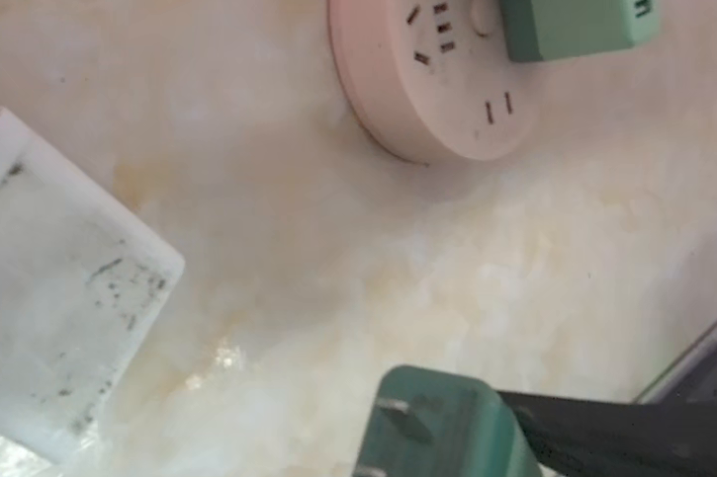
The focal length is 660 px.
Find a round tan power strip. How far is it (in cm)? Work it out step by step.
Position in the image: (440, 91)
Opposite edges: (337, 69), (495, 0)
Span in pixels = √((495 - 337)² + (69 - 0)²) = 172 px
Physical span ≈ 6.3 cm
Distance from the camera = focal length × physical span / span in pixels = 660 × 6.3 / 172 = 24.2 cm
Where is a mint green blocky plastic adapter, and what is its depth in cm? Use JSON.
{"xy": [447, 469], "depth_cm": 11.4}
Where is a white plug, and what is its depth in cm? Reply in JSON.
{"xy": [5, 292], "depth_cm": 13.9}
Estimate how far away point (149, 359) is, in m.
0.193
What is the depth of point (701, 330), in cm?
43.4
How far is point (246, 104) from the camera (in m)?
0.212
